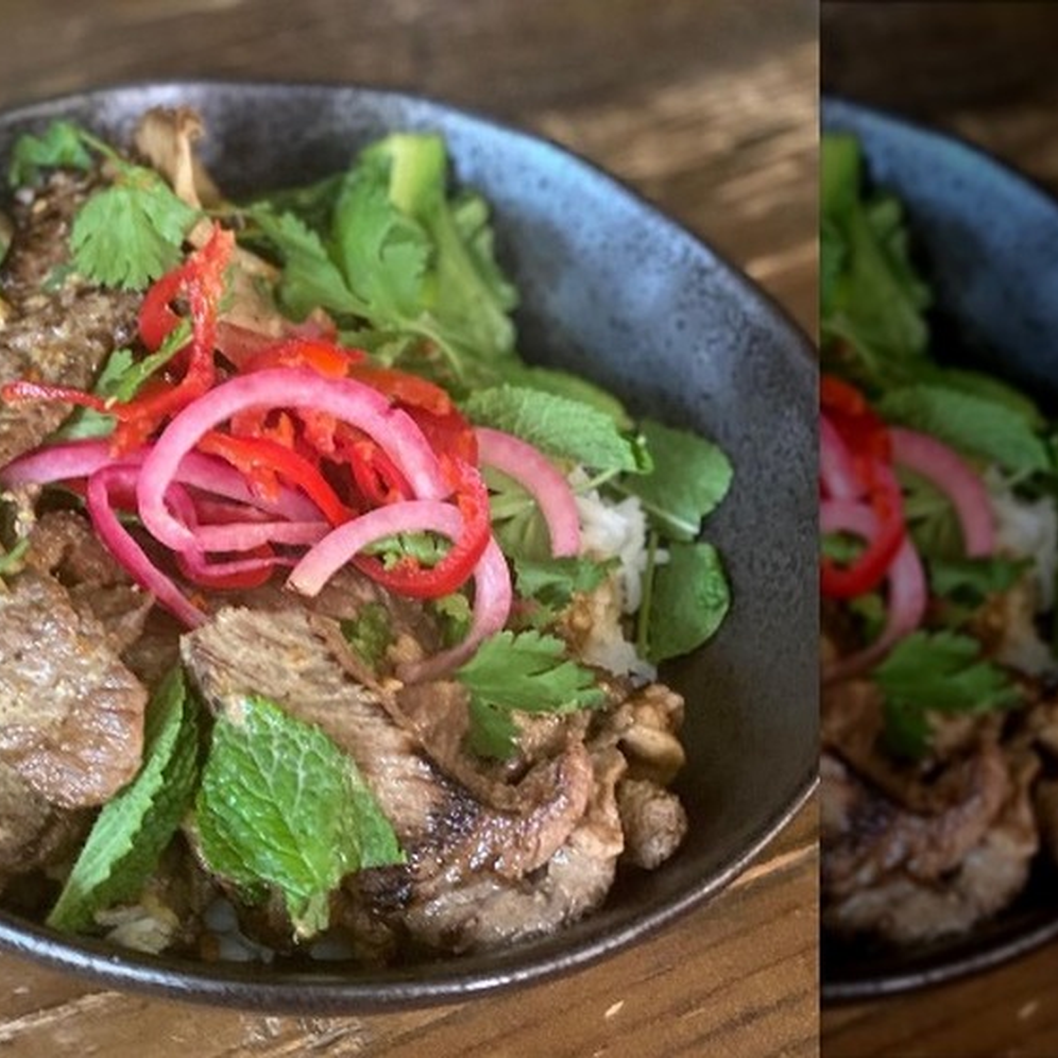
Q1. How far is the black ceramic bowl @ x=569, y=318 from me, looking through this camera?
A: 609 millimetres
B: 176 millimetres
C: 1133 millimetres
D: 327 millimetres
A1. A

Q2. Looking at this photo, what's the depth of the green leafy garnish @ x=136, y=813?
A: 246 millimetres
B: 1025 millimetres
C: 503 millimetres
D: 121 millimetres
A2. C

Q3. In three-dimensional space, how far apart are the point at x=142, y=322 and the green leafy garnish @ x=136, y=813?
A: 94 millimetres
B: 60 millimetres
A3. A

